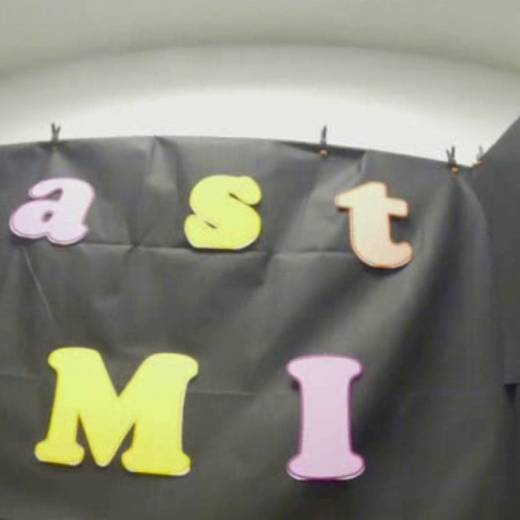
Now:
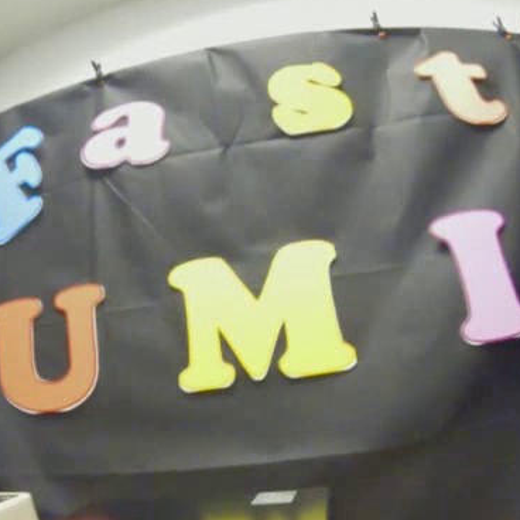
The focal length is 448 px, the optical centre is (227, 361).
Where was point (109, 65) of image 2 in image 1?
[67, 131]
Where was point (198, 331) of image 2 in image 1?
[61, 411]
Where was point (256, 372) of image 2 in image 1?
[101, 459]
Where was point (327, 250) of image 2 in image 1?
[190, 366]
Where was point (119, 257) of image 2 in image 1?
[13, 326]
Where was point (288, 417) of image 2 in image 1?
[121, 503]
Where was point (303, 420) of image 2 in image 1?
[132, 508]
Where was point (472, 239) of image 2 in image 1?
[324, 383]
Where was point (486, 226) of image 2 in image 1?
[343, 373]
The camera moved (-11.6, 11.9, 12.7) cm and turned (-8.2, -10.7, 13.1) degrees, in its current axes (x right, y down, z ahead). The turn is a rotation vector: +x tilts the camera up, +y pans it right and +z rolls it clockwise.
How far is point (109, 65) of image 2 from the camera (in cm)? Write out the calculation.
In image 1: (67, 131)
Lens distortion: too large to triangulate
Estimated depth ≈ 106.8 cm
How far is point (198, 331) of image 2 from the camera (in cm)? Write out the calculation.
In image 1: (61, 411)
Lens distortion: too large to triangulate
Estimated depth ≈ 92.0 cm
